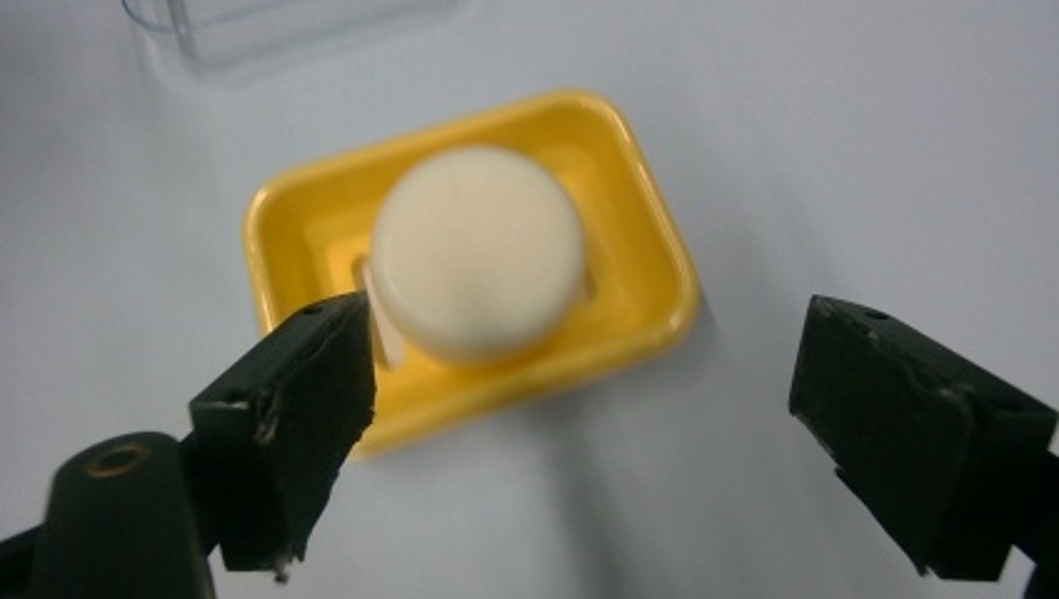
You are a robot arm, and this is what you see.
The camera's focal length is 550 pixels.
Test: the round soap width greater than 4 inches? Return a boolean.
false

